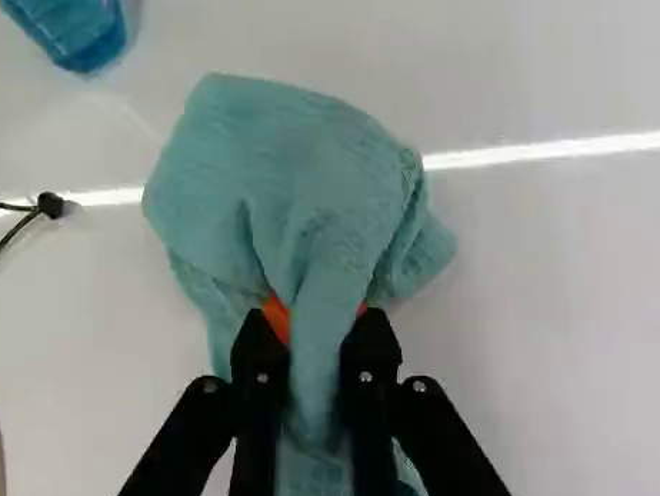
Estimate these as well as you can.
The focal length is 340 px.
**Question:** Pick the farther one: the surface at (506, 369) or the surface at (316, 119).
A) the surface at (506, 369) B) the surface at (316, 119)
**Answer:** A

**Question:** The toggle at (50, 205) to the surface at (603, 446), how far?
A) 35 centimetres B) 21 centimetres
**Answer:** A

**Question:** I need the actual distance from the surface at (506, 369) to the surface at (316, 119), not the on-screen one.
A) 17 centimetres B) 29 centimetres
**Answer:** A

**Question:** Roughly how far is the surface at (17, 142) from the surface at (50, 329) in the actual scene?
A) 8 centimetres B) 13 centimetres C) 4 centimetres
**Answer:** B

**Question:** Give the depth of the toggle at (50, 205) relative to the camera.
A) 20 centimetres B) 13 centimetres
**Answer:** A

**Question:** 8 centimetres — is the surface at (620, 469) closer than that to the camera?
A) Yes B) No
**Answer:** B

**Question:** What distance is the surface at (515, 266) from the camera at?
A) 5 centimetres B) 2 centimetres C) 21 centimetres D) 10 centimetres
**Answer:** C

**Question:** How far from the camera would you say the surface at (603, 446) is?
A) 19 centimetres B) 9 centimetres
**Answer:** A

